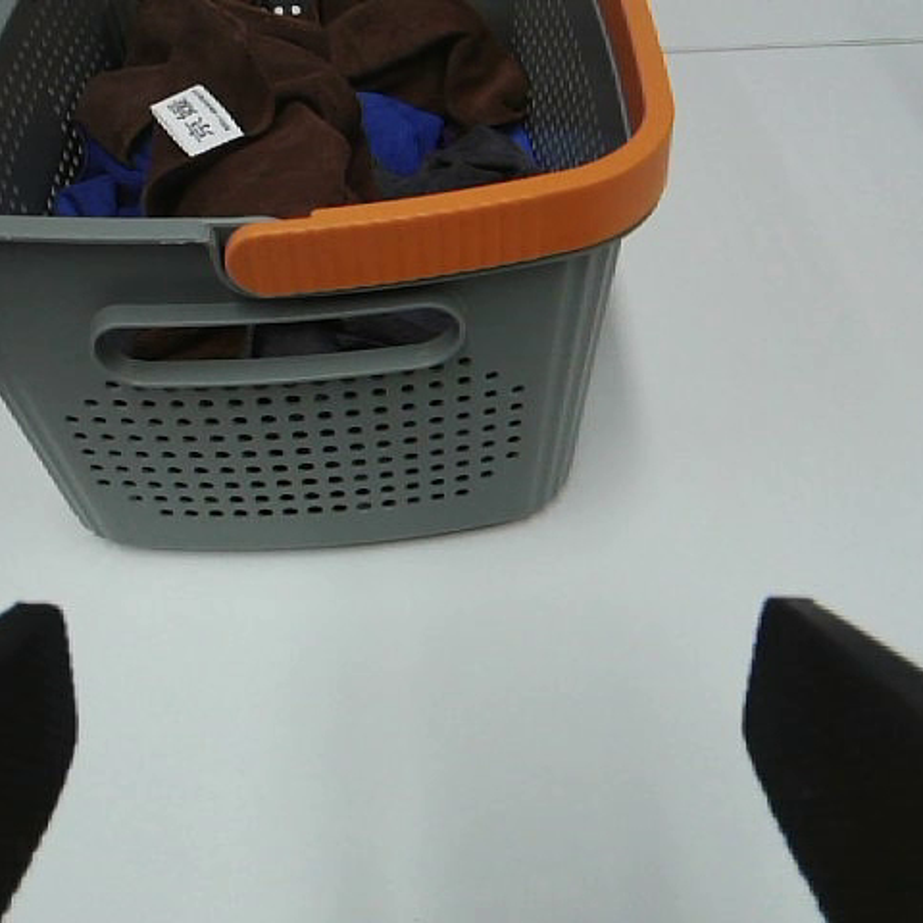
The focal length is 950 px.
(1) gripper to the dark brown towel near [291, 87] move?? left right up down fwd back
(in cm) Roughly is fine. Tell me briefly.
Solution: Go 5 cm left, 6 cm up and 36 cm forward.
